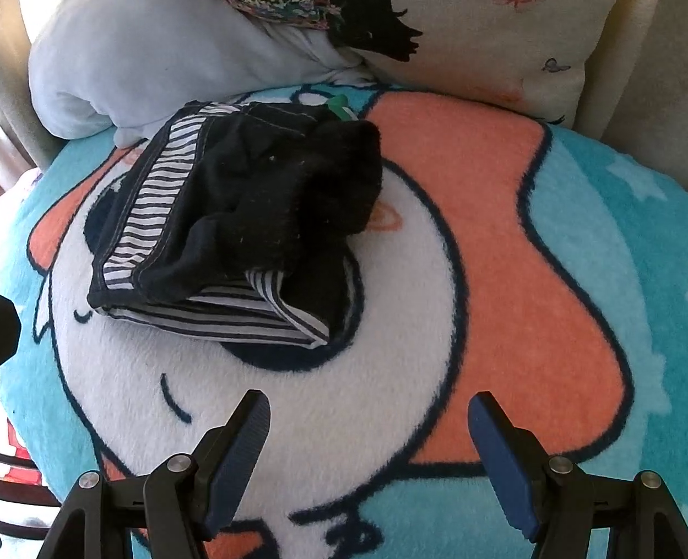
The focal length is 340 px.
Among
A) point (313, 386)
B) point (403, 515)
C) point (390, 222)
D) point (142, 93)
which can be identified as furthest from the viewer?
point (142, 93)

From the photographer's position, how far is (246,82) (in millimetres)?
251

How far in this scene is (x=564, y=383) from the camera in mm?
136

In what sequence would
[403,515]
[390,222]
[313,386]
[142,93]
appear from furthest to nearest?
1. [142,93]
2. [390,222]
3. [313,386]
4. [403,515]

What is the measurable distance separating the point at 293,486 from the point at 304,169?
0.458 feet

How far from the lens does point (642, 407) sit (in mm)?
120

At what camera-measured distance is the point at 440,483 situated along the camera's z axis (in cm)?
12.3

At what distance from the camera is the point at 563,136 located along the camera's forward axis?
7.96 inches

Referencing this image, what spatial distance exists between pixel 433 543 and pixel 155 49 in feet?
1.264

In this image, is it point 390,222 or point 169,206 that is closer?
point 169,206

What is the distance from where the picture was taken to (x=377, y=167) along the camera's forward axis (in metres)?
0.169

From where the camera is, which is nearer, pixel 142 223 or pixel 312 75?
pixel 142 223

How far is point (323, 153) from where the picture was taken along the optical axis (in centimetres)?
15.1

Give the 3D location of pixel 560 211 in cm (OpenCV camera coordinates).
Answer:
(13.5, -4.5, 17.8)

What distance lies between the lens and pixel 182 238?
0.139 meters

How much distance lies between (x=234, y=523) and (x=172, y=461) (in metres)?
0.083

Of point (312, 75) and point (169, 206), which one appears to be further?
point (312, 75)

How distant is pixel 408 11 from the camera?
15.1 cm

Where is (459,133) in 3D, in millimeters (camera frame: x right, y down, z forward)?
(79, -105, 212)

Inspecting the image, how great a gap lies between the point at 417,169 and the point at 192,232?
0.457 feet

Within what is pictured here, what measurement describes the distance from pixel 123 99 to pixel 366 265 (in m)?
0.285

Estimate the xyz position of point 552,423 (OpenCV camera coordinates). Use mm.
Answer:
(99, 68, 128)

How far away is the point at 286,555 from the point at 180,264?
0.137m
